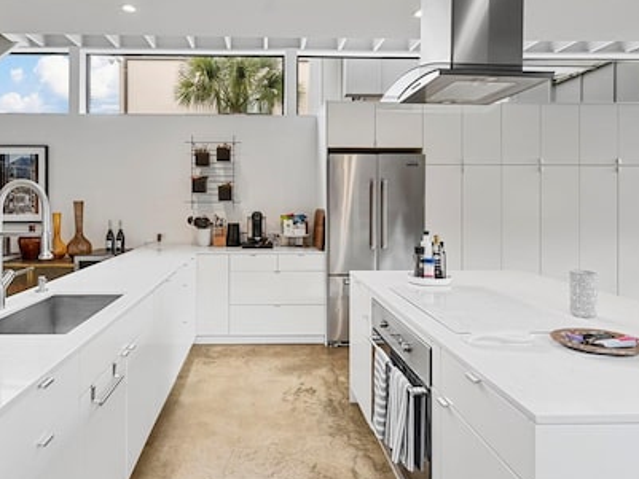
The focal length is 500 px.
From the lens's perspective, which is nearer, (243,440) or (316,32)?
(243,440)

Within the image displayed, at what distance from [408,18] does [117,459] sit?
3.18m

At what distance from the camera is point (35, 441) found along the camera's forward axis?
125cm

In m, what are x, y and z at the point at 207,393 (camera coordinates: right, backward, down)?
(-0.79, -3.48, 1.07)

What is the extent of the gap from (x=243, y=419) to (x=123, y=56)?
158 inches

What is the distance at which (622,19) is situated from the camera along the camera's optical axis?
3.58 metres

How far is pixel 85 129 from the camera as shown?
4.93 meters

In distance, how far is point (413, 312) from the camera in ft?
7.00

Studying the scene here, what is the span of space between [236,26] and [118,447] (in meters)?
2.83

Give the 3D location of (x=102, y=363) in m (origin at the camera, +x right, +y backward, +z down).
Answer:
(-0.80, -1.78, 0.45)

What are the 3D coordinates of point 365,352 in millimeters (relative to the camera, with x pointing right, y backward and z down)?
(249, -2929, 637)

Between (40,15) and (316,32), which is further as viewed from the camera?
(316,32)

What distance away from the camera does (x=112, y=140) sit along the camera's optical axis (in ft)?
16.3

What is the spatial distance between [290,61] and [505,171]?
2442 millimetres

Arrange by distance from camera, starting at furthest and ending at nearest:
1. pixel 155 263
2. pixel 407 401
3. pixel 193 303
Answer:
pixel 193 303 → pixel 155 263 → pixel 407 401

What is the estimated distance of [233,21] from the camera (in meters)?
3.37

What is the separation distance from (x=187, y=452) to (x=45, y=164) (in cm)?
364

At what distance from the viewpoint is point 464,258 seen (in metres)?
4.83

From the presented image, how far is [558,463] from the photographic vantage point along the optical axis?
118 centimetres

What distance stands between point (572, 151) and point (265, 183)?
9.81 feet

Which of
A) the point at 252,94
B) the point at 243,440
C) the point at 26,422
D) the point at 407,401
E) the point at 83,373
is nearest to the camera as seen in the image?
the point at 26,422

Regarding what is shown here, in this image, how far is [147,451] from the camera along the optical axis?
2.66 metres

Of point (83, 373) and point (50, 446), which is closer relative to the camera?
point (50, 446)
